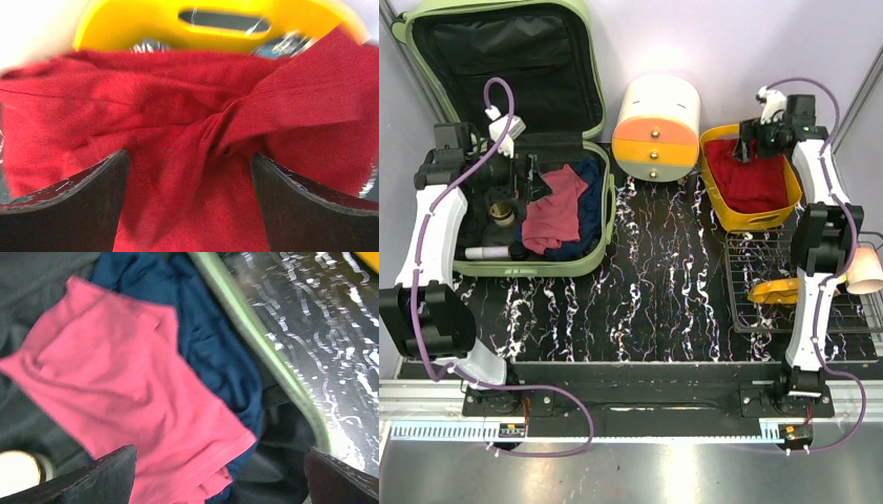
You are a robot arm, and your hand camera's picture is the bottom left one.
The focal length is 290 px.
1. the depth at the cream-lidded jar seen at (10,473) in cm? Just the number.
29.6
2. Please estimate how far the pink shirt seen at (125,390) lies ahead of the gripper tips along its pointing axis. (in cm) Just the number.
13.8
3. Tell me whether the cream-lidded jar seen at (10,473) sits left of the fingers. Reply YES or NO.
YES
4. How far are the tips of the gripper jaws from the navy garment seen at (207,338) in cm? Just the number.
21.9
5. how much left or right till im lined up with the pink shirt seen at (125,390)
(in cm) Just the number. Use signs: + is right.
-10.3
